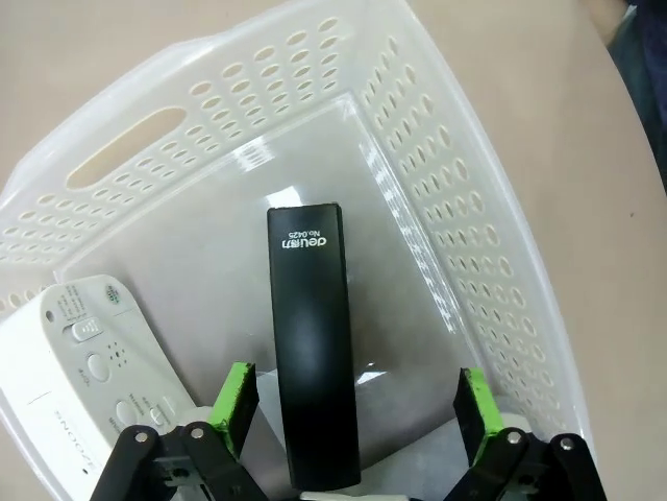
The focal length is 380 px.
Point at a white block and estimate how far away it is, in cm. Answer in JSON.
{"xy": [89, 365], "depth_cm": 12.0}
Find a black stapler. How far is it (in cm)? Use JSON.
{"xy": [311, 356], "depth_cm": 14.1}
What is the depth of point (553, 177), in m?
0.18
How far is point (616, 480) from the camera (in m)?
0.20
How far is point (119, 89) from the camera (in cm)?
9.9
